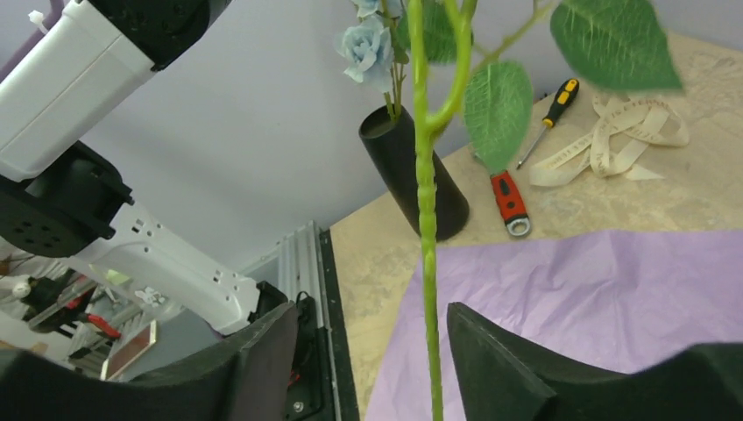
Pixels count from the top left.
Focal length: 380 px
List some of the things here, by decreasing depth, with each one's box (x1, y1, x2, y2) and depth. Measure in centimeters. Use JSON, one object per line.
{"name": "yellow black screwdriver", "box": [516, 78, 579, 169], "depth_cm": 63.6}
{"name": "red box cutter", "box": [491, 170, 531, 238], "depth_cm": 56.2}
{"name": "white measuring tape", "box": [529, 95, 690, 187], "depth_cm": 54.9}
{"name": "black cylindrical vase", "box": [359, 107, 470, 241], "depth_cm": 48.9}
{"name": "purple tissue paper", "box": [365, 231, 743, 421], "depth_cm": 40.9}
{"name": "blue artificial flower", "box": [335, 15, 394, 93], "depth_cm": 38.8}

